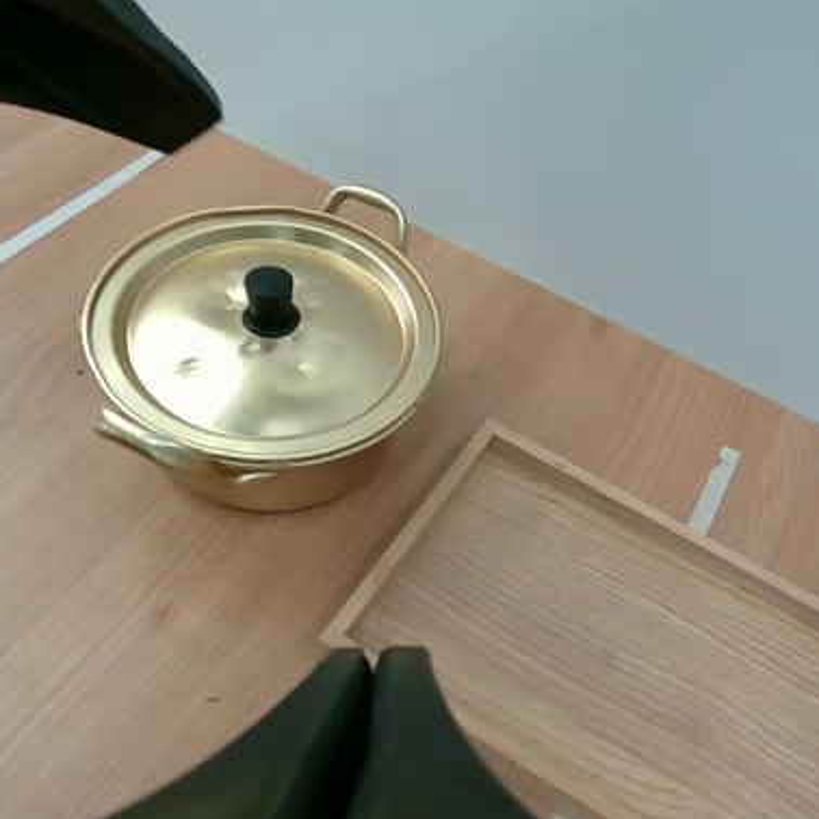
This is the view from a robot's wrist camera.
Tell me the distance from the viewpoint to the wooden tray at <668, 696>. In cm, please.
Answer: The camera is 40.1 centimetres from the wooden tray at <668, 696>.
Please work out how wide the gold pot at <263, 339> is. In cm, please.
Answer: Just about 16.1 centimetres.
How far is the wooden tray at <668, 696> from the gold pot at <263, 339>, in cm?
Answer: 25.7 centimetres
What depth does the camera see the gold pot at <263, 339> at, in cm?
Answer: Around 40.2 centimetres.
